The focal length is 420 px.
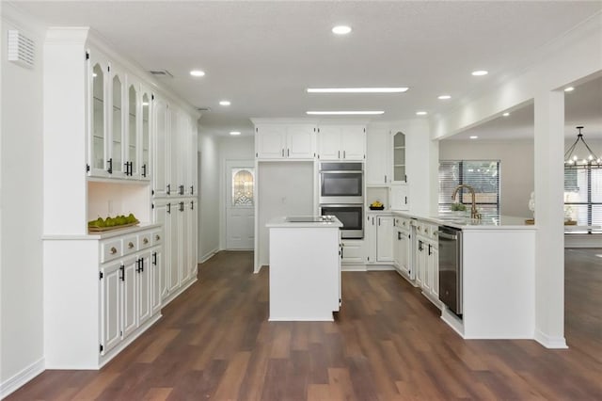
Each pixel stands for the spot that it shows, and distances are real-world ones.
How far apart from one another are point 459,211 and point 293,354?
4007mm

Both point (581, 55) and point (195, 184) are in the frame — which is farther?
point (195, 184)

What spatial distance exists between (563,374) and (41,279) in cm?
376

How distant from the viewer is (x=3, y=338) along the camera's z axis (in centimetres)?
257

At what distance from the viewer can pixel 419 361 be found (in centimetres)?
316

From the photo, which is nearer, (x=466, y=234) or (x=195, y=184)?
(x=466, y=234)

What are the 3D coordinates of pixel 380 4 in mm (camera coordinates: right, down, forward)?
(490, -1208, 2576)

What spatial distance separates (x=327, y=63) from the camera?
12.3ft

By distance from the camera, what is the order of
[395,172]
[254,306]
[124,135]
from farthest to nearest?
[395,172] → [254,306] → [124,135]

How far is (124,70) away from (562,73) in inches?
141

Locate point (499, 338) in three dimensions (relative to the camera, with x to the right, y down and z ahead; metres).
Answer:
(1.75, 1.22, 3.69)

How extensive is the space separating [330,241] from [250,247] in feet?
16.4

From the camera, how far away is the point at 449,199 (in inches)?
363

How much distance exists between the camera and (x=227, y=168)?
29.3 feet

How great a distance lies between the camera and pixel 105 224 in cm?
333

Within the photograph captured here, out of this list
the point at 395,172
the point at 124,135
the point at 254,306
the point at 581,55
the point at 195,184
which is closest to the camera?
the point at 581,55

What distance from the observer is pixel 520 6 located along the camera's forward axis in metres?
2.60

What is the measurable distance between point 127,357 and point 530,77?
4156mm

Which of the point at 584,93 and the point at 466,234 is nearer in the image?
the point at 466,234

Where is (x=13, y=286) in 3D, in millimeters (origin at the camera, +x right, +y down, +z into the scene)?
(-1842, 552, 2680)

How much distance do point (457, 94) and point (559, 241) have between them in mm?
2218

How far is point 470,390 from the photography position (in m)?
2.70

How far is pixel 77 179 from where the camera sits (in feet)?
9.87
